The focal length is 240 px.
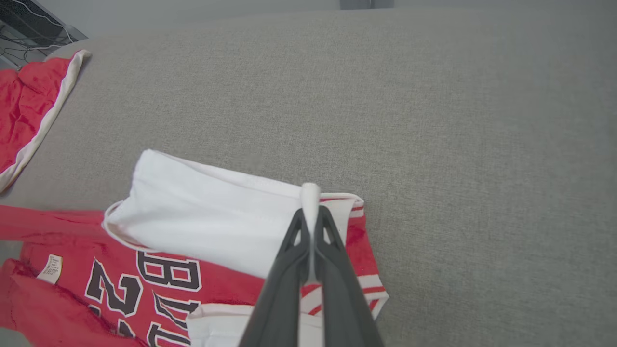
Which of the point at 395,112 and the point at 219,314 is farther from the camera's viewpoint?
the point at 395,112

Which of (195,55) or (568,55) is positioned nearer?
(568,55)

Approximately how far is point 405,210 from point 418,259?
0.034m

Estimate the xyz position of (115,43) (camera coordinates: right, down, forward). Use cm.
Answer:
(-31.7, -24.5, 37.5)

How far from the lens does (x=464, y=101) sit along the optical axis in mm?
188

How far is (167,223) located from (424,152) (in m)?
0.179

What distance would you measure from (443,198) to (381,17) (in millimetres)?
208

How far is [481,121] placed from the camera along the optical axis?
0.590 feet

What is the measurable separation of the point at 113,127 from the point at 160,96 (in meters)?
0.070

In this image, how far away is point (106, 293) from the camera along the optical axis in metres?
0.215

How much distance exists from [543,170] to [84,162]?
449mm

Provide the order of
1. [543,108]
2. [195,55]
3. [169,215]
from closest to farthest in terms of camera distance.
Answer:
1. [169,215]
2. [543,108]
3. [195,55]

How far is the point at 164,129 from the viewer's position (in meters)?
0.256

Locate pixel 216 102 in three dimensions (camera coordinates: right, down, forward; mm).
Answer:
(-98, -96, 251)

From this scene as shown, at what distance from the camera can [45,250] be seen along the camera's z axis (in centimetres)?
24.9

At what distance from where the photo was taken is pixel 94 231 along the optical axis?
22.5 cm

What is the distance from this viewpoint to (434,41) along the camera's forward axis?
21.8 cm

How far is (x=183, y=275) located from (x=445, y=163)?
221mm

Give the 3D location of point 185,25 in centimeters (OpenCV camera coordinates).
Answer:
(-18.0, -24.5, 34.0)

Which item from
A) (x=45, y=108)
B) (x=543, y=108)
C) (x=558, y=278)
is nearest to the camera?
(x=558, y=278)

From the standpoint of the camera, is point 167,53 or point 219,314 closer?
point 219,314

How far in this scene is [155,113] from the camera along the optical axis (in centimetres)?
26.9

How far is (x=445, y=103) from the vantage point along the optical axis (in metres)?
0.191
